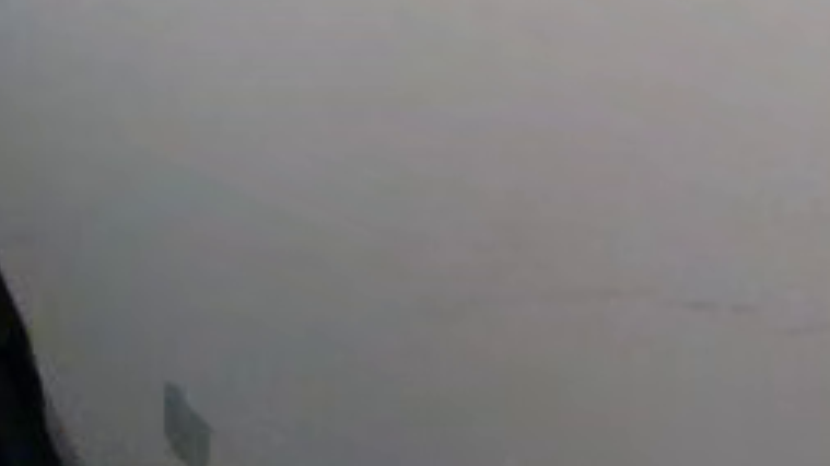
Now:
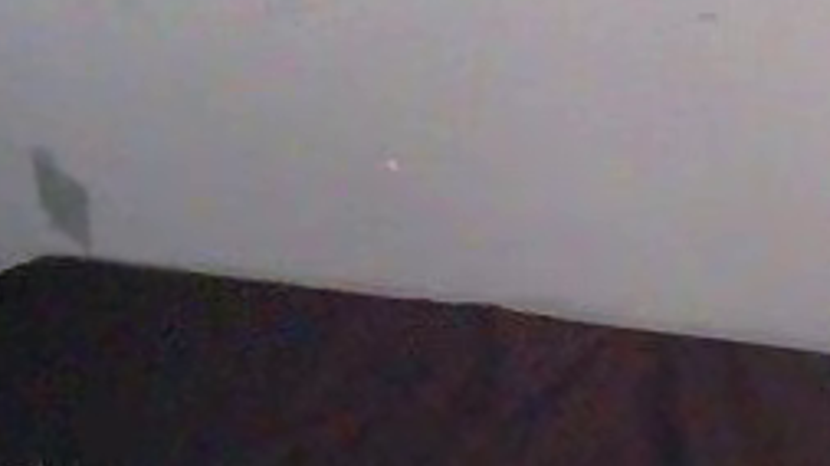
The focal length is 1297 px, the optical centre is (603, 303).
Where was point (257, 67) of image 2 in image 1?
[395, 357]
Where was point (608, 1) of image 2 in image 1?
[733, 365]
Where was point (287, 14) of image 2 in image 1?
[431, 319]
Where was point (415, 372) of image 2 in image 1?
out of view
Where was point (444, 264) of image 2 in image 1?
out of view
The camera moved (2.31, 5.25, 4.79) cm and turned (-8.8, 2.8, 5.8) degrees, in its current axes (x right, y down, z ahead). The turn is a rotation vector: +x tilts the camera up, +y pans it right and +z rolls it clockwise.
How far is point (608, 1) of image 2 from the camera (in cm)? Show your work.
Same point in image 1: (733, 365)
Lens distortion: small
Without the rotation = (733, 365) rotated by (8.8, -2.8, -5.8) degrees = (665, 155)
Parallax in y = 155 - 1 = 154 px
Pixels from centre = 155 - 303 = -148 px
Depth = (focal length * move down - pixels from centre * move ahead) / parallax = (1297 * 5.25 - (-148) * 4.79) / 154 = (6809.25 - (-708.92)) / 154 = 7518.17 / 154 = 48.8 cm
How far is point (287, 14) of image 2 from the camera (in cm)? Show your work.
Same point in image 1: (431, 319)
Lens distortion: small
Without the rotation = (431, 319) rotated by (8.8, -2.8, -5.8) degrees = (357, 139)
Parallax in y = 139 - 14 = 125 px
Pixels from centre = 139 - 303 = -164 px
Depth = (focal length * move down - pixels from centre * move ahead) / parallax = (1297 * 5.25 - (-164) * 4.79) / 125 = (6809.25 - (-785.56)) / 125 = 7594.81 / 125 = 60.8 cm
